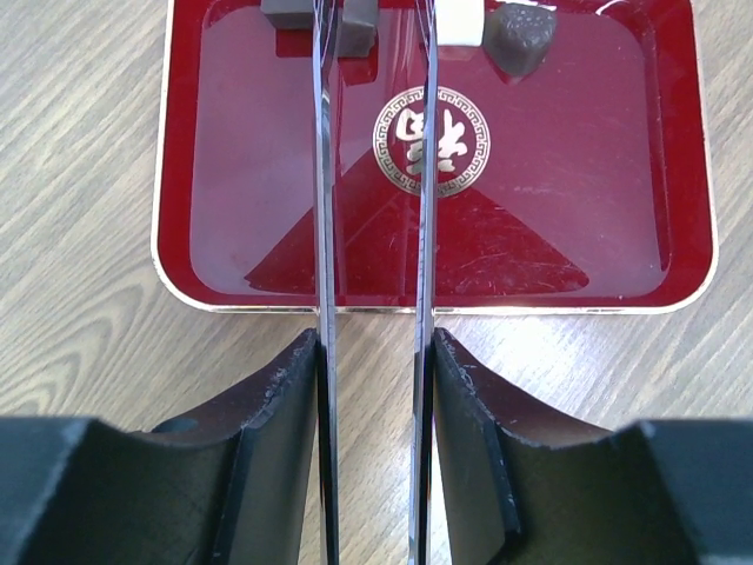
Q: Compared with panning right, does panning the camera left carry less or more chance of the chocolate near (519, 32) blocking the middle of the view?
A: less
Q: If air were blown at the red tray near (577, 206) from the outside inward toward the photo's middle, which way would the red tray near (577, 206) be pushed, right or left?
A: left
